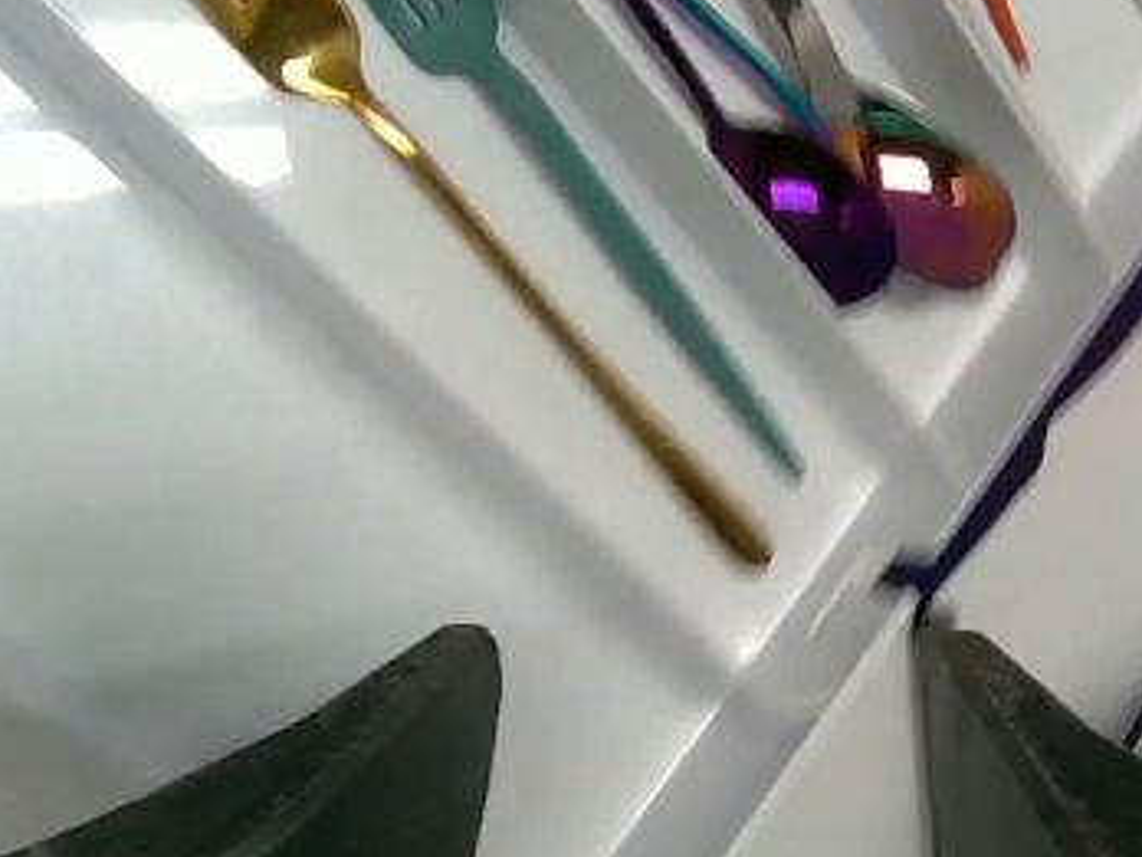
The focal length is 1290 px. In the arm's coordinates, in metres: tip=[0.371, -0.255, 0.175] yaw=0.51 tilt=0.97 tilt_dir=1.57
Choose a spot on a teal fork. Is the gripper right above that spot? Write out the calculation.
Teal fork: at (552, 142)
Where the gripper would land: (307, 539)
Error right in the picture: about 0.053 m
Error up in the picture: about 0.088 m
Picture right, in the arm's axes = (cos(yaw), sin(yaw)) = (cos(0.51), sin(0.51)) = (0.873, 0.488)
Picture up, in the arm's axes = (-sin(yaw), cos(yaw)) = (-0.488, 0.873)
Move = error right * picture right + error up * picture up = 0.053 * (0.873, 0.488) + 0.088 * (-0.488, 0.873) = (0.003, 0.103) m
Target = tip + move = (0.371, -0.255) + (0.003, 0.103) = (0.374, -0.152) m
Length of the move = sqrt(0.003^2 + 0.103^2) = 0.103 m
Lined up (within 0.02 m)? 0.103 >= 0.02, so no
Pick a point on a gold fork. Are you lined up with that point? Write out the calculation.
Gold fork: at (388, 119)
Where the gripper would land: (307, 539)
Error right in the picture: about 0.017 m
Error up in the picture: about 0.090 m
Picture right, in the arm's axes = (cos(yaw), sin(yaw)) = (cos(0.51), sin(0.51)) = (0.873, 0.488)
Picture up, in the arm's axes = (-sin(yaw), cos(yaw)) = (-0.488, 0.873)
Move = error right * picture right + error up * picture up = 0.017 * (0.873, 0.488) + 0.090 * (-0.488, 0.873) = (-0.029, 0.087) m
Target = tip + move = (0.371, -0.255) + (-0.029, 0.087) = (0.342, -0.168) m
Length of the move = sqrt((-0.029)^2 + 0.087^2) = 0.092 m
Lined up (within 0.02 m)? 0.092 >= 0.02, so no
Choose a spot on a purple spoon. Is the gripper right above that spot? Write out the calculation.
Purple spoon: at (795, 205)
Where the gripper would land: (307, 539)
Error right in the picture: about 0.109 m
Error up in the picture: about 0.078 m
Picture right, in the arm's axes = (cos(yaw), sin(yaw)) = (cos(0.51), sin(0.51)) = (0.873, 0.488)
Picture up, in the arm's axes = (-sin(yaw), cos(yaw)) = (-0.488, 0.873)
Move = error right * picture right + error up * picture up = 0.109 * (0.873, 0.488) + 0.078 * (-0.488, 0.873) = (0.057, 0.121) m
Target = tip + move = (0.371, -0.255) + (0.057, 0.121) = (0.428, -0.134) m
Length of the move = sqrt(0.057^2 + 0.121^2) = 0.134 m
Lined up (within 0.02 m)? 0.134 >= 0.02, so no
